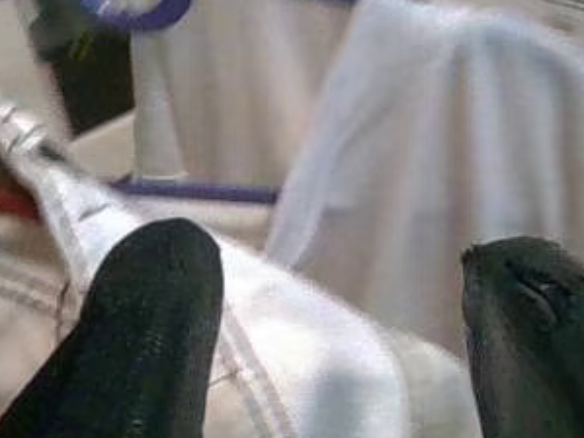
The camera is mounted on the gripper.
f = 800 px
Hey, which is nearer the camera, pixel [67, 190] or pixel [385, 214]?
pixel [67, 190]
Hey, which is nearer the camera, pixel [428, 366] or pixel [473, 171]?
pixel [428, 366]
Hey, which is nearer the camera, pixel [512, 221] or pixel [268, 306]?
pixel [268, 306]
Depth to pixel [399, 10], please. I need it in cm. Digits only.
20
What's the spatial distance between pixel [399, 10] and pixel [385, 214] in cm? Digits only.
6
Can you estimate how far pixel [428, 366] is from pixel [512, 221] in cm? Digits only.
6
